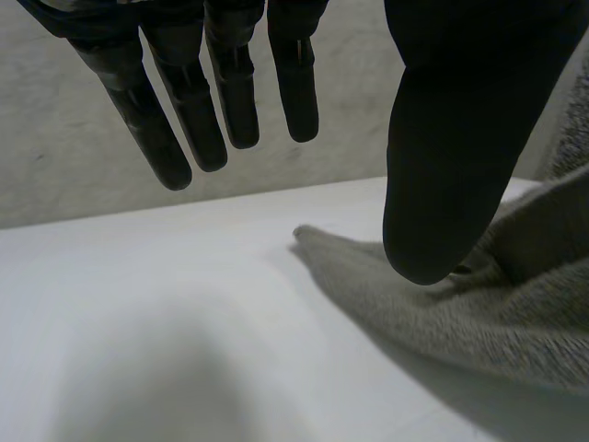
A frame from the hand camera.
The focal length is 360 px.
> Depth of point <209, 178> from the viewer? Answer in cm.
Roughly 65.3 cm.
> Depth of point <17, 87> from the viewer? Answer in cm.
Roughly 49.4 cm.
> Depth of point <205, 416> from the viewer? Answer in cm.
Roughly 19.4 cm.
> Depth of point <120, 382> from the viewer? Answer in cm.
Roughly 21.4 cm.
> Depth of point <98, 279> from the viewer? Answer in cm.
Roughly 35.1 cm.
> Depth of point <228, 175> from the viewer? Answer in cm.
Roughly 66.9 cm.
